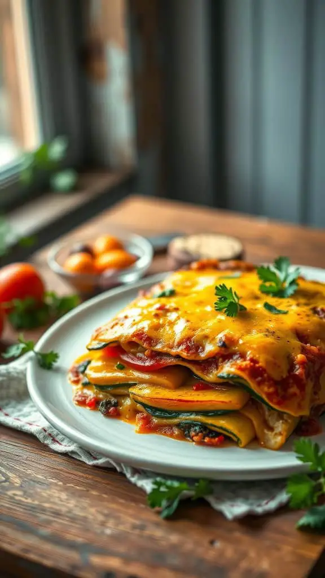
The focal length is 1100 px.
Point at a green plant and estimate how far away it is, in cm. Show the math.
Position in the image: (49, 166)
Endpoints: (23, 154), (77, 178)
Span in the image = sqrt((77 - 23)**2 + (178 - 154)**2) = 59 px
True span ~ 7.4 cm
Depth = focal length * true span / span in the image = 1100 * 7.4 / 59 = 138.0 cm
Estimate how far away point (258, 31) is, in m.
1.442
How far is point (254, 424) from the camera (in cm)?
77.0
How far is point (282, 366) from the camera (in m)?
0.764
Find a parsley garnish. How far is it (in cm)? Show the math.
Position in the image: (39, 310)
Endpoints: (8, 317), (79, 300)
Span in the image = sqrt((79 - 8)**2 + (317 - 300)**2) = 73 px
True span ~ 6.5 cm
Depth = focal length * true span / span in the image = 1100 * 6.5 / 73 = 97.9 cm
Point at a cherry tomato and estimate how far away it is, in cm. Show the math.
Position in the image: (114, 260)
Endpoints: (95, 264), (135, 257)
Span in the image = sqrt((135 - 95)**2 + (264 - 257)**2) = 41 px
True span ~ 3.8 cm
Depth = focal length * true span / span in the image = 1100 * 3.8 / 41 = 102.0 cm
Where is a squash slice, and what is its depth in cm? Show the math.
Position in the image: (217, 424)
Endpoints: (139, 407), (254, 430)
Span in the image = sqrt((254 - 139)**2 + (430 - 407)**2) = 117 px
True span ~ 8.3 cm
Depth = focal length * true span / span in the image = 1100 * 8.3 / 117 = 78.0 cm
